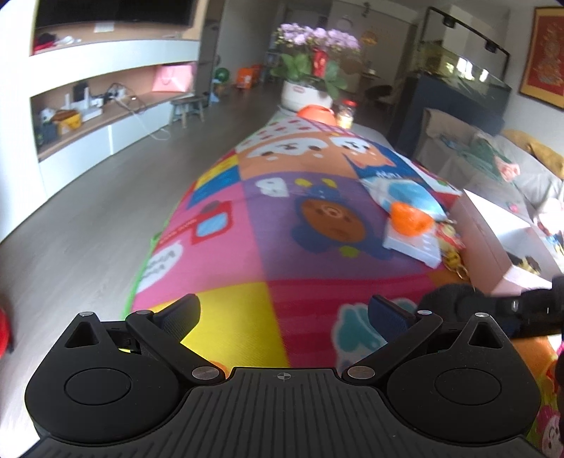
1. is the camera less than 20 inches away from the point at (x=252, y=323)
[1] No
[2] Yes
2
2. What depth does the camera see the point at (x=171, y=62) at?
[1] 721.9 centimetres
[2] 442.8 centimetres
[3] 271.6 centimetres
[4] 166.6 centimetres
4
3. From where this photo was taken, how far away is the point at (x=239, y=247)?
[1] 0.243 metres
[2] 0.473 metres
1
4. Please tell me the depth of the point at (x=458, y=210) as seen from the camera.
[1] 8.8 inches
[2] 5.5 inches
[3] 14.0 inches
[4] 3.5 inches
3
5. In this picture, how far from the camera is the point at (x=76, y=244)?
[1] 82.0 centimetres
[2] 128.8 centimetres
1
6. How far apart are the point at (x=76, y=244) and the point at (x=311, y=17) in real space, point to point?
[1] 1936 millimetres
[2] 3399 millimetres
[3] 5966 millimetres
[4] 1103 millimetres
3
